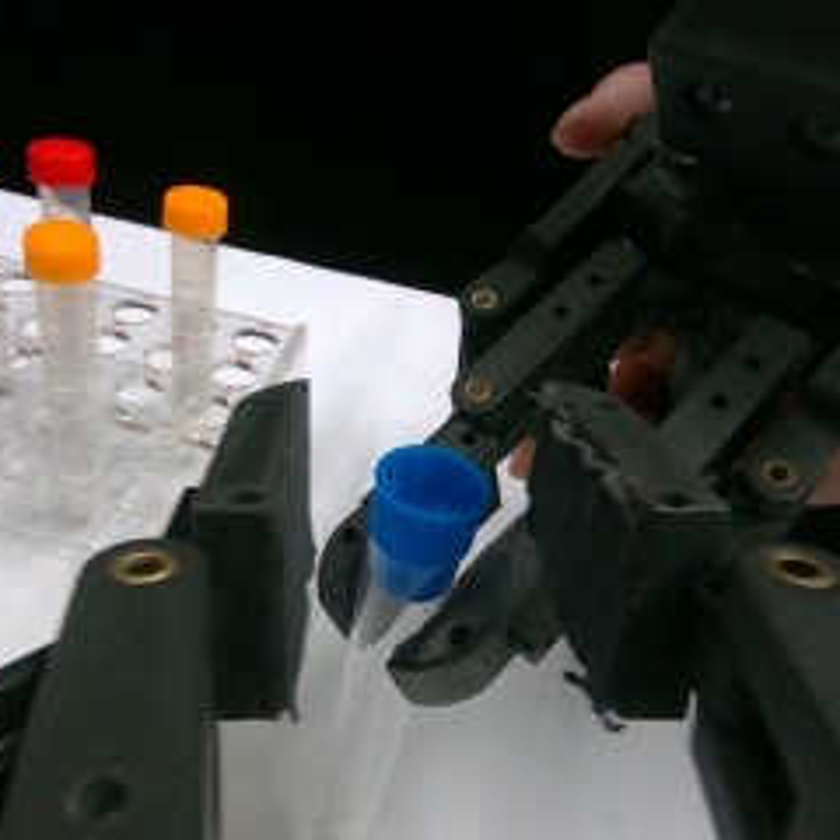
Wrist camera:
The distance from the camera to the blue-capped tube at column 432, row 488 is eleven centimetres.
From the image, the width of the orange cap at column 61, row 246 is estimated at two centimetres.
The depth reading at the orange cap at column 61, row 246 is twenty-two centimetres.
